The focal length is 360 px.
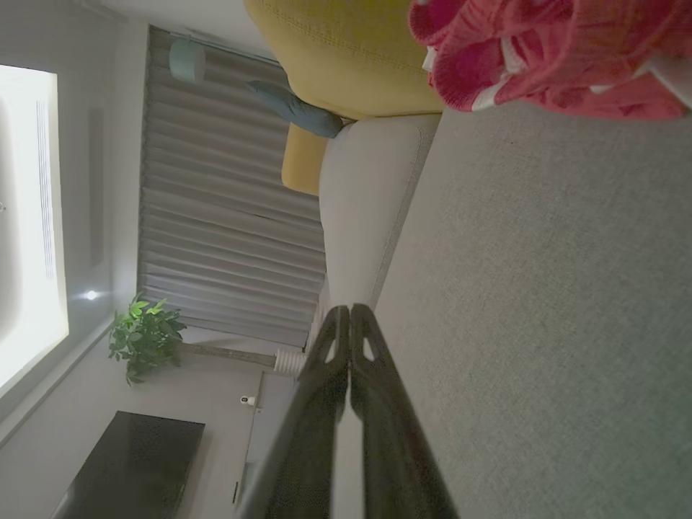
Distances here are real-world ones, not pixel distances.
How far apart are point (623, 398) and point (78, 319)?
4403 millimetres

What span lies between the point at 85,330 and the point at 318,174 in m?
2.997

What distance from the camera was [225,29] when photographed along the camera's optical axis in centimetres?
249.2

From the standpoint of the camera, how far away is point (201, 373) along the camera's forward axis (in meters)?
3.564

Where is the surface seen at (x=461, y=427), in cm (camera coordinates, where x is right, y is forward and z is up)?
(7.4, 21.8, -10.8)

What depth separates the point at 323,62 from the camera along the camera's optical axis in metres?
0.562

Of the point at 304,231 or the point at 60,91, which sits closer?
the point at 60,91

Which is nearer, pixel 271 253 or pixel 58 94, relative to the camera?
pixel 58 94

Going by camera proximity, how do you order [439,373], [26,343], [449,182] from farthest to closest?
[26,343], [449,182], [439,373]

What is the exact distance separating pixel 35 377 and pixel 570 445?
12.942ft

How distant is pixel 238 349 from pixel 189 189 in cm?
185.5

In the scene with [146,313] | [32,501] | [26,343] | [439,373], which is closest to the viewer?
[439,373]

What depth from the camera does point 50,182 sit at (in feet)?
8.247

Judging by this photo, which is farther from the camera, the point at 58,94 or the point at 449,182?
the point at 58,94

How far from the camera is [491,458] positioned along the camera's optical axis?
7.43 inches

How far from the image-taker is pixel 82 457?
2.442 metres

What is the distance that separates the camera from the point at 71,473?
2.318m

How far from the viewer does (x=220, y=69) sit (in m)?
3.440

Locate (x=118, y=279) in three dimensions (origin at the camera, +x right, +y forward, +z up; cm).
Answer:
(-259.4, 400.6, -22.6)

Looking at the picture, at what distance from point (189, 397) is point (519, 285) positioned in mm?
3661

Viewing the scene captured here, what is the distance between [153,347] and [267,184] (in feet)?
6.562

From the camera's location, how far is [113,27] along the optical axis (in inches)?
126.42

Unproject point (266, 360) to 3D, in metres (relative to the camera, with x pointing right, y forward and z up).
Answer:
(-0.846, 3.691, -1.068)
